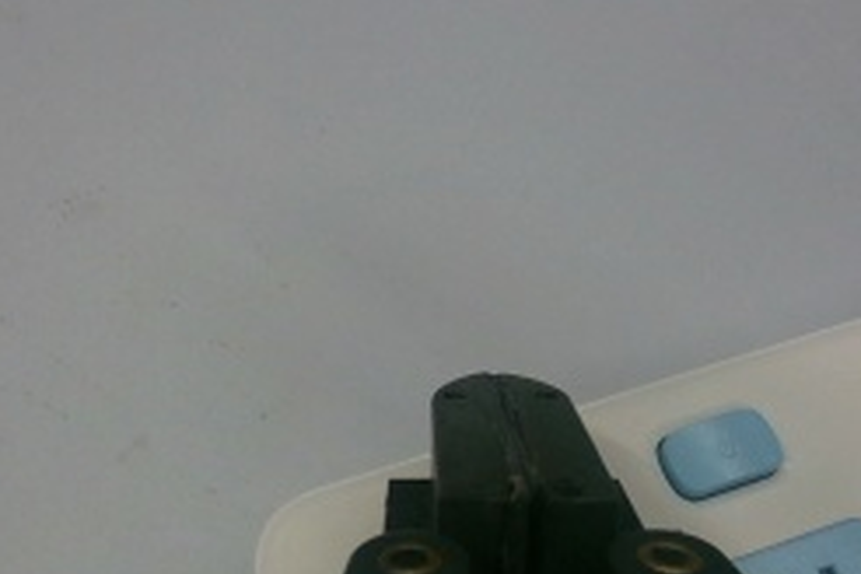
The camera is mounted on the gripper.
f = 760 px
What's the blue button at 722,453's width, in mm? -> 11 millimetres
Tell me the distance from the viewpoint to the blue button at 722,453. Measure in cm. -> 11.8 centimetres
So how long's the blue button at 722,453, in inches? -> 0.7 inches
